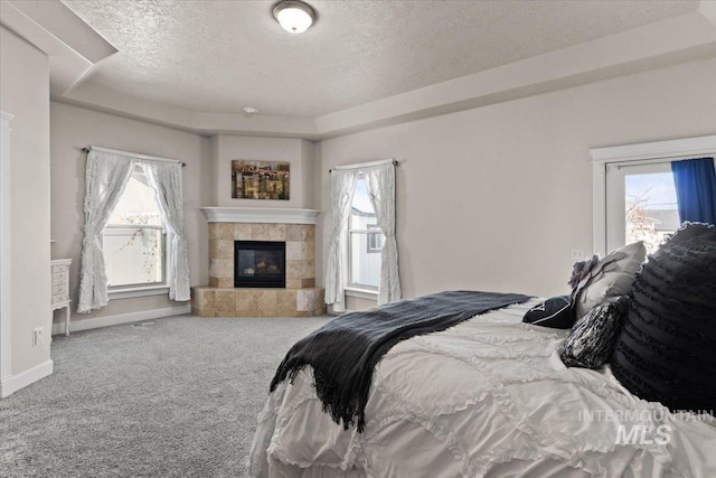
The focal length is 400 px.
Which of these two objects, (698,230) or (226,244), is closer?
(698,230)

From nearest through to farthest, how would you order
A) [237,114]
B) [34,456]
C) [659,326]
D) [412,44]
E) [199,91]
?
[659,326], [34,456], [412,44], [199,91], [237,114]

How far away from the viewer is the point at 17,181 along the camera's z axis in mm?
3059

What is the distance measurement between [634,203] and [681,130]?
26.6 inches

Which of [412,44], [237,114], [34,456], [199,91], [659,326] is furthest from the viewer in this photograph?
[237,114]

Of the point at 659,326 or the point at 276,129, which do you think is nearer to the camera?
the point at 659,326

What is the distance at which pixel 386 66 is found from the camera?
13.2 feet

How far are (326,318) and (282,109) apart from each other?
298 centimetres

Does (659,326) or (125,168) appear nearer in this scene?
(659,326)

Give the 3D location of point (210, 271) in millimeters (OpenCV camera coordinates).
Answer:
(-2247, 496, 6098)

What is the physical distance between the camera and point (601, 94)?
12.2 feet

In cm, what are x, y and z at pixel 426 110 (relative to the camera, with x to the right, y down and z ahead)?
(80, -150, 467)

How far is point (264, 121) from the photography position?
5750mm

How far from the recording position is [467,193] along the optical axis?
466 centimetres

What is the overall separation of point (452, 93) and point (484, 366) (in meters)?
3.70

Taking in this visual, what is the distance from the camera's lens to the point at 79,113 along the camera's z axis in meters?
4.83

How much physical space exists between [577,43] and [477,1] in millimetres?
1234

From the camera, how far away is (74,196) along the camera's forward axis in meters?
4.84

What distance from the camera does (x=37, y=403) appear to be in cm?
271

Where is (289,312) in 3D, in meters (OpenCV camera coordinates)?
(-1.00, 1.07, 5.79)

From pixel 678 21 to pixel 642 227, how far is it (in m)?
1.66

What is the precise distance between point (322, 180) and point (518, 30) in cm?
356

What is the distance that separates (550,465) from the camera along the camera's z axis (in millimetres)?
1009
